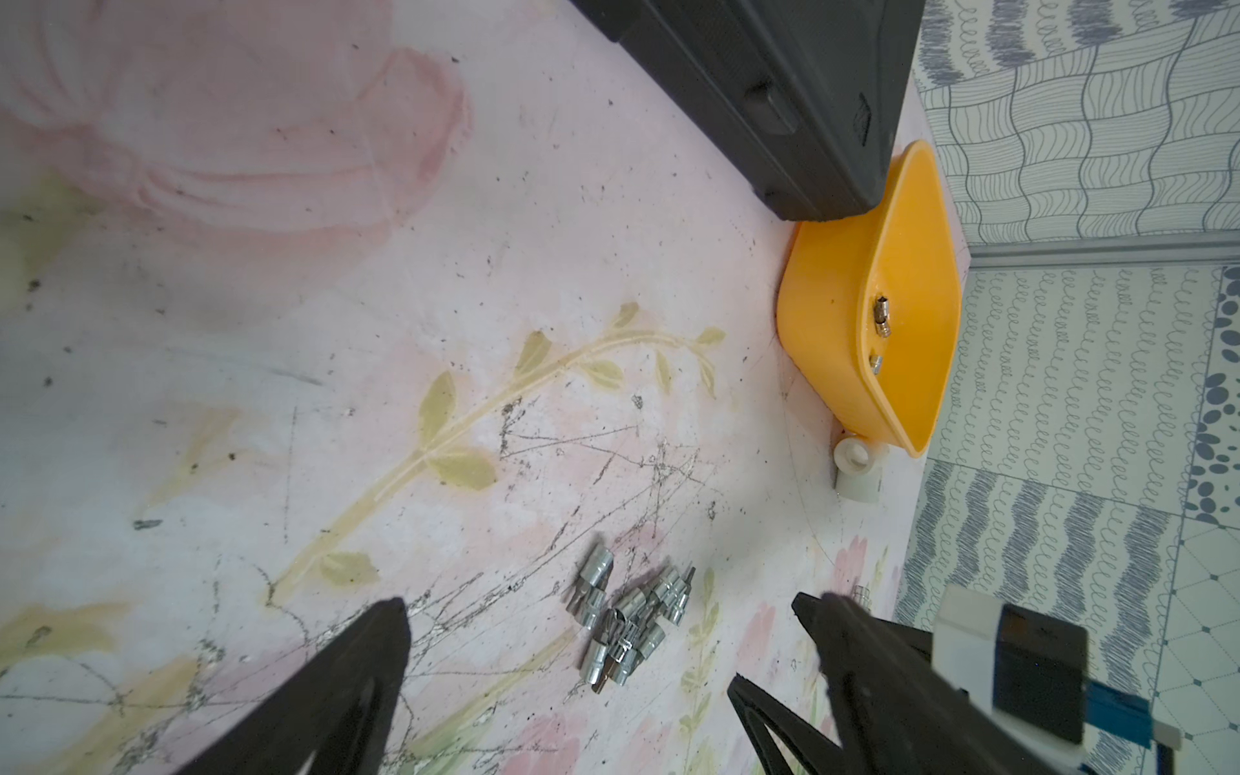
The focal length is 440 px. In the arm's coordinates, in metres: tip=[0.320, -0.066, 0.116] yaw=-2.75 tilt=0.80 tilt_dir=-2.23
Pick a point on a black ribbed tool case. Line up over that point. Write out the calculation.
Black ribbed tool case: pixel (770, 99)
Where the gripper would land: (442, 495)
Error right in the picture ~ 0.126 m
Error up in the picture ~ 0.153 m
Picture right, in the arm's axes = (cos(yaw), sin(yaw)) = (cos(-2.75), sin(-2.75)) = (-0.924, -0.382)
Picture up, in the arm's axes = (-sin(yaw), cos(yaw)) = (0.382, -0.924)
Move = error right * picture right + error up * picture up = 0.126 * (-0.924, -0.382) + 0.153 * (0.382, -0.924) = (-0.058, -0.190) m
New position = tip + move = (0.320, -0.066) + (-0.058, -0.190) = (0.262, -0.256) m
Length of the move = sqrt((-0.058)**2 + (-0.190)**2) = 0.199 m
Lined up to begin with (within 0.02 m)? 0.199 >= 0.02, so no
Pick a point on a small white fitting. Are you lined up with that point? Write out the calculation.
Small white fitting: pixel (854, 469)
Where the gripper would land: (442, 495)
Error right in the picture ~ 0.374 m
Error up in the picture ~ -0.063 m (as if seen from straight overhead; perspective puts the point's pixel above the landing spot)
Picture right, in the arm's axes = (cos(yaw), sin(yaw)) = (cos(-2.75), sin(-2.75)) = (-0.924, -0.382)
Picture up, in the arm's axes = (-sin(yaw), cos(yaw)) = (0.382, -0.924)
Move = error right * picture right + error up * picture up = 0.374 * (-0.924, -0.382) + (-0.063) * (0.382, -0.924) = (-0.370, -0.085) m
New position = tip + move = (0.320, -0.066) + (-0.370, -0.085) = (-0.050, -0.151) m
Length of the move = sqrt((-0.370)**2 + (-0.085)**2) = 0.380 m
Lined up (within 0.02 m)? 0.380 >= 0.02, so no
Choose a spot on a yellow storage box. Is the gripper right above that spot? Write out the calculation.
Yellow storage box: pixel (826, 322)
Where the gripper would land: (442, 495)
Error right in the picture ~ 0.234 m
Error up in the picture ~ 0.064 m
Picture right, in the arm's axes = (cos(yaw), sin(yaw)) = (cos(-2.75), sin(-2.75)) = (-0.924, -0.382)
Picture up, in the arm's axes = (-sin(yaw), cos(yaw)) = (0.382, -0.924)
Move = error right * picture right + error up * picture up = 0.234 * (-0.924, -0.382) + 0.064 * (0.382, -0.924) = (-0.192, -0.149) m
New position = tip + move = (0.320, -0.066) + (-0.192, -0.149) = (0.128, -0.215) m
Length of the move = sqrt((-0.192)**2 + (-0.149)**2) = 0.243 m
Lined up (within 0.02 m)? 0.243 >= 0.02, so no
